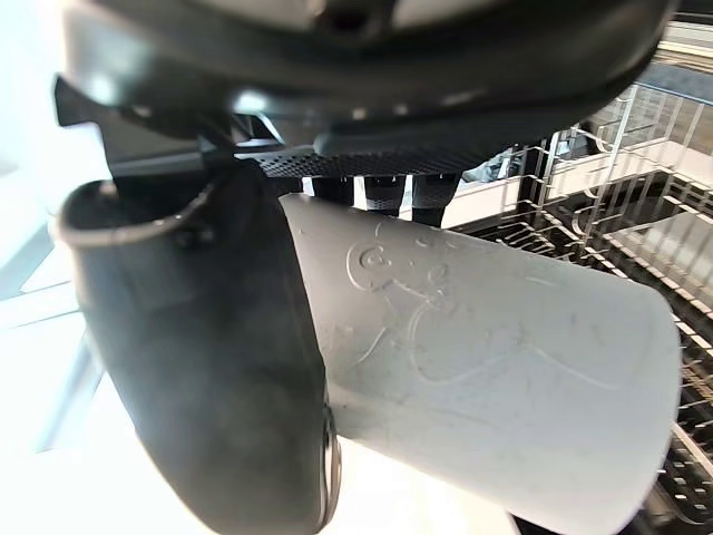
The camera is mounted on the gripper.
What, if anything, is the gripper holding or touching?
The gripper is holding a white cup with a raised line design.
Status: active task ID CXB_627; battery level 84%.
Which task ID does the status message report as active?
CXB_627
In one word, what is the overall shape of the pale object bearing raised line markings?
Cylindrical
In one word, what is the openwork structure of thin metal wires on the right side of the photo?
Rack
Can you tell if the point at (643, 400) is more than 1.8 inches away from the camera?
yes
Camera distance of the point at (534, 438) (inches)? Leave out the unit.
2.7
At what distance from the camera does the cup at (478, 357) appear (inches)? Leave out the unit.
2.9
